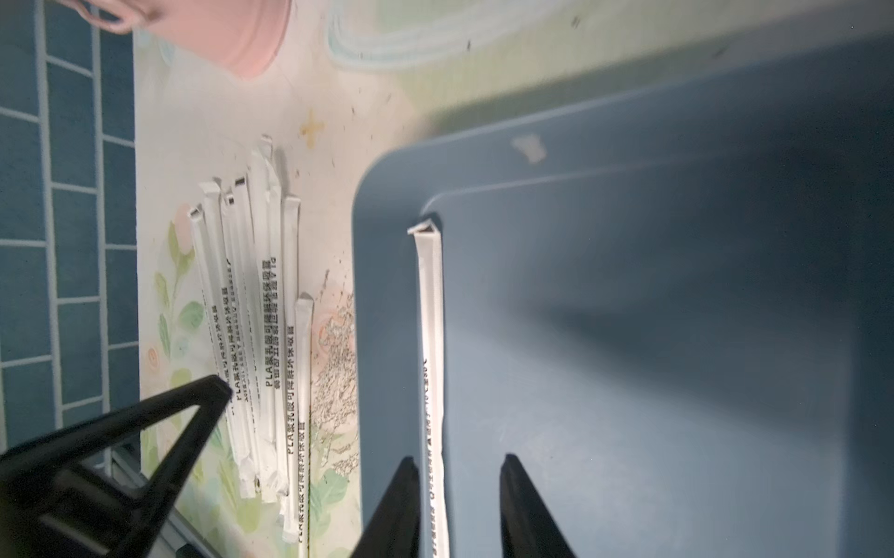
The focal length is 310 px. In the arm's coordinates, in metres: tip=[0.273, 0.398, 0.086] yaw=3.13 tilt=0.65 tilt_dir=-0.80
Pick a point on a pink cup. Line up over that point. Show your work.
Pink cup: pixel (234, 31)
Going straight down, the gripper lands at: (516, 397)
Error right in the picture: about -0.177 m
Error up in the picture: about 0.203 m
Picture right, in the arm's axes = (cos(yaw), sin(yaw)) = (cos(3.13), sin(3.13)) = (-1.000, 0.012)
Picture up, in the arm's axes = (-sin(yaw), cos(yaw)) = (-0.012, -1.000)
Move = error right * picture right + error up * picture up = -0.177 * (-1.000, 0.012) + 0.203 * (-0.012, -1.000) = (0.175, -0.205) m
New position = tip + move = (0.273, 0.398) + (0.175, -0.205) = (0.448, 0.193) m
Distance to move = sqrt(0.175^2 + (-0.205)^2) = 0.270 m
Lined up before moving (within 0.02 m)? 0.270 >= 0.02, so no
